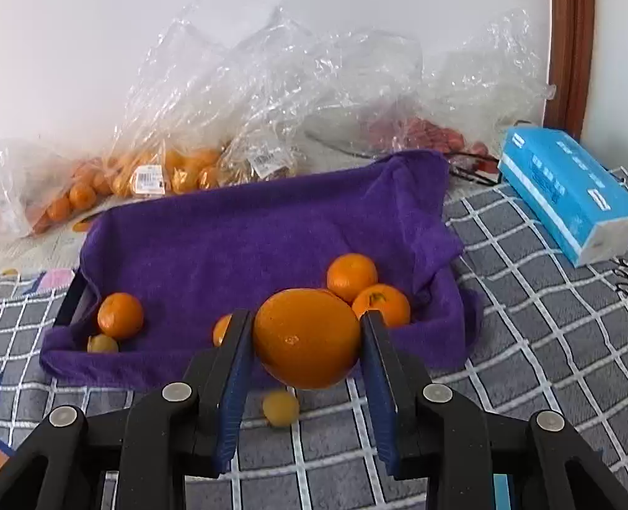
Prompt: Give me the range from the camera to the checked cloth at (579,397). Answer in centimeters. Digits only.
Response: 20.3

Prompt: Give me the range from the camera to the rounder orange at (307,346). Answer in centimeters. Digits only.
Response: 10.2

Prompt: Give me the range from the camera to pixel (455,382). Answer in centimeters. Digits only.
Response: 24.0

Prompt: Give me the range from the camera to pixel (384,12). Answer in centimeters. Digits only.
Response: 43.0

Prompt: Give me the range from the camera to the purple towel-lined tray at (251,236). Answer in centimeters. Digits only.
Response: 37.5

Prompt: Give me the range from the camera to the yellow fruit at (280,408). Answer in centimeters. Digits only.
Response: 22.9

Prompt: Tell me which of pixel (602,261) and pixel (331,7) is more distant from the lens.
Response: pixel (331,7)

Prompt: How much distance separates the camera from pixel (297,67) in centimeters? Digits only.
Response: 34.5

